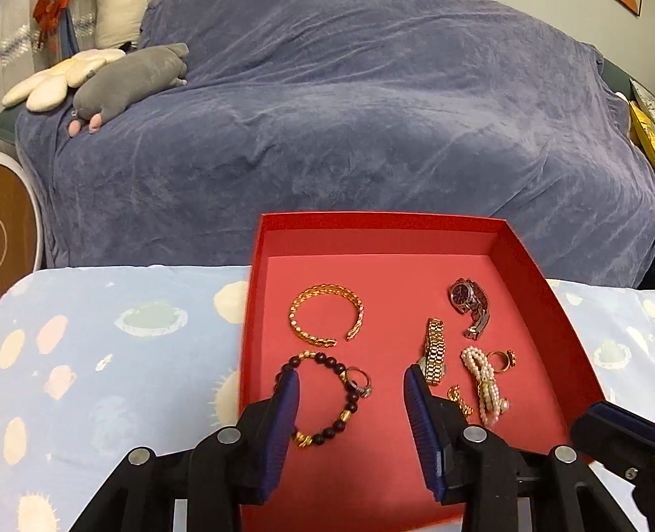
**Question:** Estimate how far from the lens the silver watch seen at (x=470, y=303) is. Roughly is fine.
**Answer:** 10 inches.

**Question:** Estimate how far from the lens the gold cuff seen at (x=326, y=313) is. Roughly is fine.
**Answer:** 10 inches.

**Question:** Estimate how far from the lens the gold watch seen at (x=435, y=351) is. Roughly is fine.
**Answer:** 8 inches.

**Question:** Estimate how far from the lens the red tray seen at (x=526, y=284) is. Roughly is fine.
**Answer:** 10 inches.

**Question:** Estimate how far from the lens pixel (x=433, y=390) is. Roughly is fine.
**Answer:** 8 inches.

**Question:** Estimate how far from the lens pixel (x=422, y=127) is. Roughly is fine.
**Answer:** 25 inches.

